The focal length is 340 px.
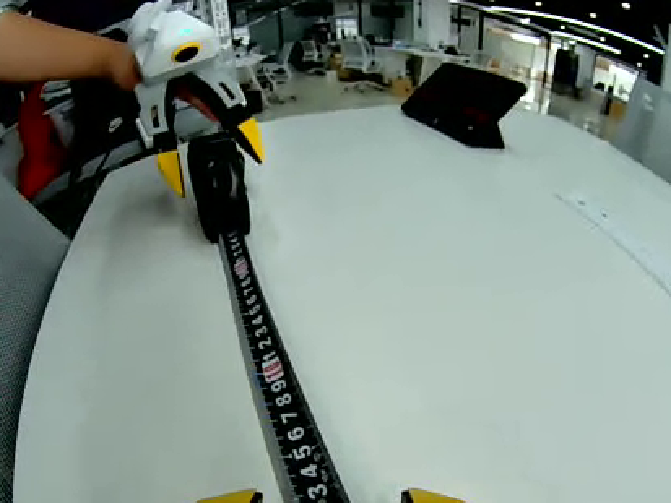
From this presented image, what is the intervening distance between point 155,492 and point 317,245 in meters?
0.212

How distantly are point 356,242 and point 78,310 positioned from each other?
0.247 m

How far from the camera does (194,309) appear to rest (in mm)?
228

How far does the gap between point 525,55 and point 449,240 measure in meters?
5.691

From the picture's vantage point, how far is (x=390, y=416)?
0.161 m

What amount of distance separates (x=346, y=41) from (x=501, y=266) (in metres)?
5.178

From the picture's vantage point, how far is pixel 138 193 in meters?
0.411

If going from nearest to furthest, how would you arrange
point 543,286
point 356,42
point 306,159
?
point 543,286 → point 306,159 → point 356,42

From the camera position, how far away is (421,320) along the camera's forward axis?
0.214 metres

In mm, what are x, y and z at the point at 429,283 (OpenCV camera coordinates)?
(68, 21, 242)

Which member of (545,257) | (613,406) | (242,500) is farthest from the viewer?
(545,257)

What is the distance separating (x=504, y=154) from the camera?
471 mm

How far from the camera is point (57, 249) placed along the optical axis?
31.8cm

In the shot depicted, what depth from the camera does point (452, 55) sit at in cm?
403.7

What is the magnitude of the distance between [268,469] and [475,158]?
45.2 cm

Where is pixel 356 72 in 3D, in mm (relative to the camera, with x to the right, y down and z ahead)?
(296, -2571, 4412)

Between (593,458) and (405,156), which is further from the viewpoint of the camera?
(405,156)

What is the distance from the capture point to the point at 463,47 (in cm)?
444.7

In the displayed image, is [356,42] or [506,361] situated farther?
[356,42]

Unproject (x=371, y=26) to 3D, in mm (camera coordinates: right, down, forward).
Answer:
(571, -3723, 4732)

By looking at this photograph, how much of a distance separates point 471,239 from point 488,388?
5.88 inches

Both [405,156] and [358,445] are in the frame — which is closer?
[358,445]

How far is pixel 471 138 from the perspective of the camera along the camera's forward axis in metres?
0.481
